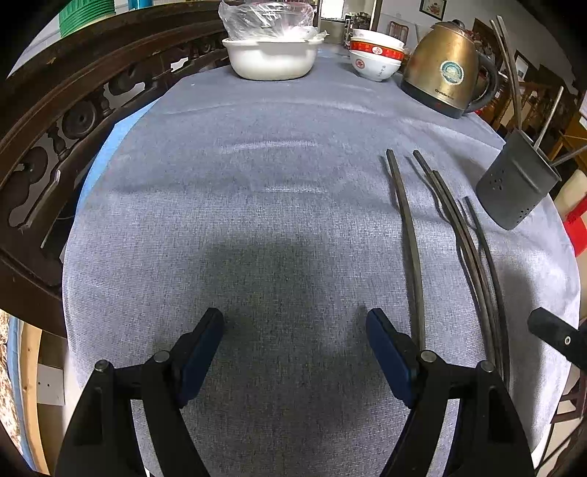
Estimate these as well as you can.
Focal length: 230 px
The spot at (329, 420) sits 9.4 cm from the camera.
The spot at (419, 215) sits 16.4 cm from the camera.
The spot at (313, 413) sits 9.6 cm from the camera.
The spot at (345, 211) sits 15.9 cm from the camera.
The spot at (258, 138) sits 20.2 cm from the camera.
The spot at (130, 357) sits 10.0 cm from the camera.
